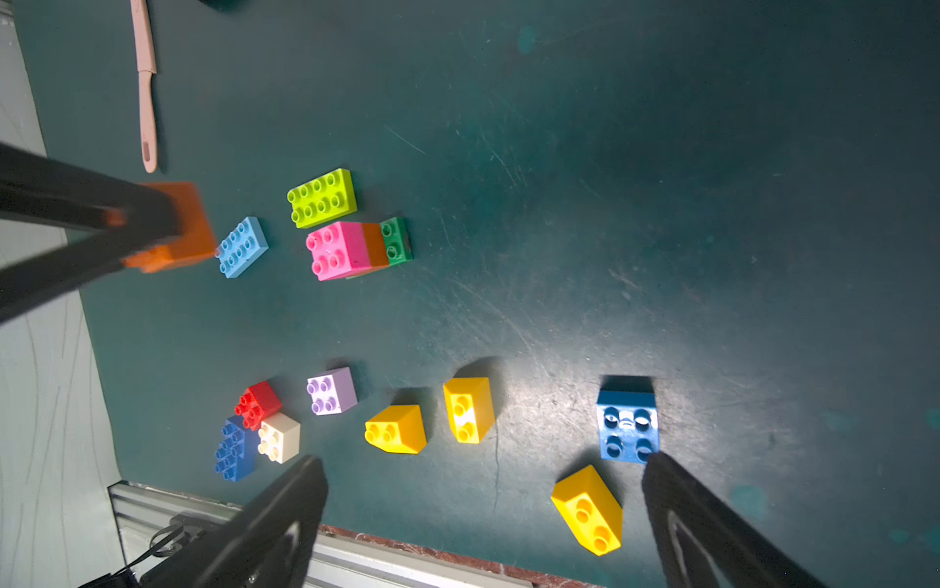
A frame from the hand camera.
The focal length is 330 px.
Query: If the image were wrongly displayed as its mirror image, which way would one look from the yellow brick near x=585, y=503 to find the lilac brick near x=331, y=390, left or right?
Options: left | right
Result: right
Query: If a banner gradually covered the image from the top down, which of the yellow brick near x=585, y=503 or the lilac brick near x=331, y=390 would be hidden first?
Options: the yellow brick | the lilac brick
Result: the lilac brick
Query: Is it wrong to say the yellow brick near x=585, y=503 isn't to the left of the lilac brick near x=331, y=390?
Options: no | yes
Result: no
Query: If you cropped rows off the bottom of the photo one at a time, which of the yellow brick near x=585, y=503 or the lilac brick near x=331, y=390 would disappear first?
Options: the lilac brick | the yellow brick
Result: the yellow brick
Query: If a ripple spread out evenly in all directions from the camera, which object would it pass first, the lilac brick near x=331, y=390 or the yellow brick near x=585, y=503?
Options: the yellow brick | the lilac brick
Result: the yellow brick
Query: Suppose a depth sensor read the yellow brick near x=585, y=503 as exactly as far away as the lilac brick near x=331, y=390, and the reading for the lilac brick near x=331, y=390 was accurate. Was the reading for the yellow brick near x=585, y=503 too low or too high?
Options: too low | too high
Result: too high
